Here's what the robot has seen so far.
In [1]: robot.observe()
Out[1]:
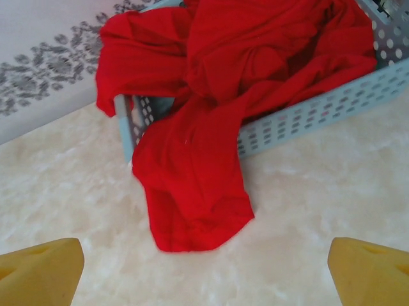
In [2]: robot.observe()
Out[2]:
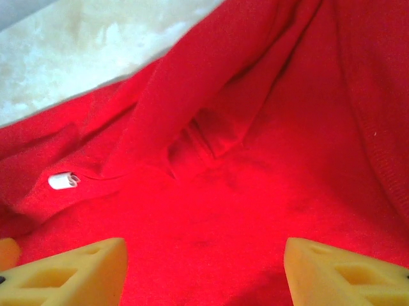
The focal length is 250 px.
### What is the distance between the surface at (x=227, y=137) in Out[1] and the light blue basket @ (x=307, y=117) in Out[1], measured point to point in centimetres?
9.7 cm.

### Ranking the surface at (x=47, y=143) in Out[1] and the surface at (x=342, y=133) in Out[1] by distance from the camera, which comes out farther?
The surface at (x=47, y=143) in Out[1].

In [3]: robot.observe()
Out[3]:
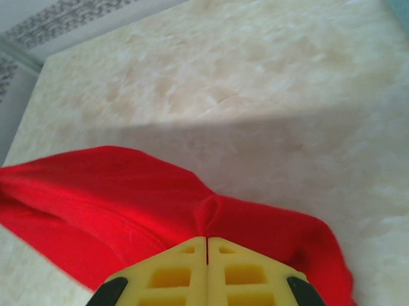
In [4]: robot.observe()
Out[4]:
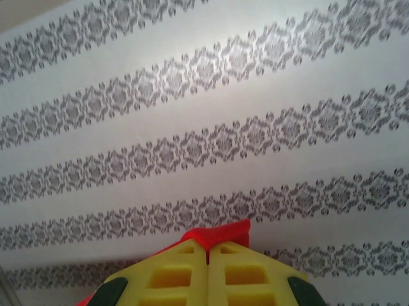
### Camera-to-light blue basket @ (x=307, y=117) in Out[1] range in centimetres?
24.0 cm.

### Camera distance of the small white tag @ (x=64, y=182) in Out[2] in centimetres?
17.2 cm.

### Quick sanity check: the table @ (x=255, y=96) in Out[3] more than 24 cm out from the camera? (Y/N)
Y.

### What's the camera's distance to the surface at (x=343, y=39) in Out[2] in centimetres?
13.6 cm.

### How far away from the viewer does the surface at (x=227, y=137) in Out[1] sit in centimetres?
19.2 cm.

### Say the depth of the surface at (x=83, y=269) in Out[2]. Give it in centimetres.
6.8 cm.

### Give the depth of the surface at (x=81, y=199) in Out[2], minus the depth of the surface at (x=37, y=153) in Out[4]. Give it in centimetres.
-38.8 cm.

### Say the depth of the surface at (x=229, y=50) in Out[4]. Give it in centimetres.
41.4 cm.

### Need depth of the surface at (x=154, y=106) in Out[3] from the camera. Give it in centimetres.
44.9 cm.

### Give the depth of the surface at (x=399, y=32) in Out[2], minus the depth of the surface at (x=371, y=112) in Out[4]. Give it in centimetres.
-26.4 cm.

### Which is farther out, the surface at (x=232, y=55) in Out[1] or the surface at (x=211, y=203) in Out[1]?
The surface at (x=232, y=55) in Out[1].

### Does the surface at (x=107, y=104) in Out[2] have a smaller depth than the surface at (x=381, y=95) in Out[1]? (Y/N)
Y.

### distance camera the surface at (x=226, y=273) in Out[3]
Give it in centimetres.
7.0 cm.

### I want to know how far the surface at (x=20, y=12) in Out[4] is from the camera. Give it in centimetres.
48.5 cm.

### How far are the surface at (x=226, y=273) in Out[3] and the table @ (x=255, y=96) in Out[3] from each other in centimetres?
31.9 cm.

